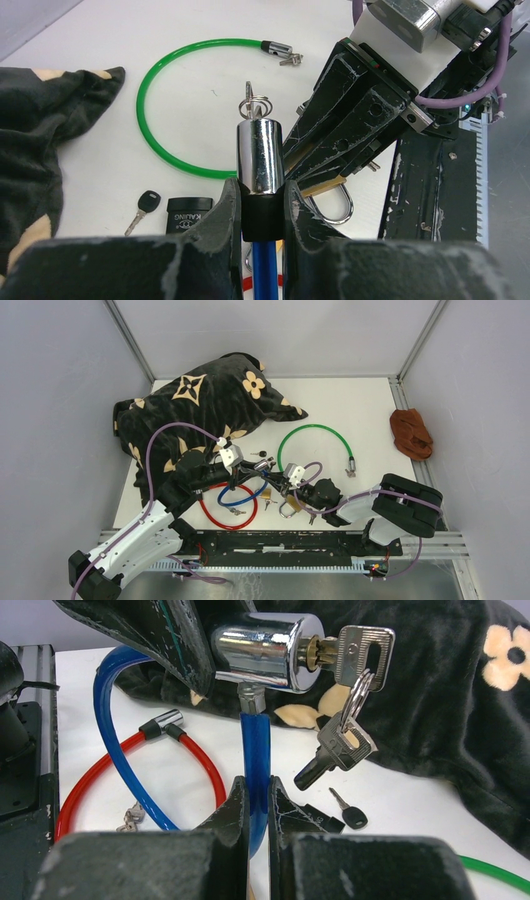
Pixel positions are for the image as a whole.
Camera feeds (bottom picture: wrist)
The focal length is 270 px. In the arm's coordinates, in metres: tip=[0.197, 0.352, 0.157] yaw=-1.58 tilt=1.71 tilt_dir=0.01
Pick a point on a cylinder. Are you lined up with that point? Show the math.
Cylinder: pixel (262, 647)
Spot straight below the gripper: (260, 781)
Offset right in the image ≈ -0.009 m
Offset up in the image ≈ -0.010 m (as if seen from straight overhead; perspective puts the point's pixel above the landing spot)
Image right, in the arm's axes = (cos(yaw), sin(yaw)) = (cos(-1.58), sin(-1.58)) = (-0.009, -1.000)
Image up, in the arm's axes = (-sin(yaw), cos(yaw)) = (1.000, -0.009)
Move = offset right × image right + offset up × image up = -0.009 × (-0.009, -1.000) + (-0.010) × (1.000, -0.009) = (-0.010, 0.009) m
Target = tip + move = (0.197, 0.352) + (-0.010, 0.009) = (0.187, 0.361) m
Distance to move = √((-0.010)² + 0.009²) = 0.013 m
Lined up (within 0.02 m)? 0.013 < 0.02, so yes
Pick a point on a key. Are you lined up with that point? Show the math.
Key: pixel (362, 647)
Spot straight below the gripper: (260, 781)
Offset right in the image ≈ 0.021 m
Offset up in the image ≈ -0.016 m (as if seen from straight overhead; perspective puts the point's pixel above the landing spot)
Image right, in the arm's axes = (cos(yaw), sin(yaw)) = (cos(-1.58), sin(-1.58)) = (-0.009, -1.000)
Image up, in the arm's axes = (-sin(yaw), cos(yaw)) = (1.000, -0.009)
Move = offset right × image right + offset up × image up = 0.021 × (-0.009, -1.000) + (-0.016) × (1.000, -0.009) = (-0.016, -0.021) m
Target = tip + move = (0.197, 0.352) + (-0.016, -0.021) = (0.181, 0.331) m
Distance to move = √((-0.016)² + (-0.021)²) = 0.026 m
Lined up (within 0.02 m)? 0.026 ≥ 0.02, so no
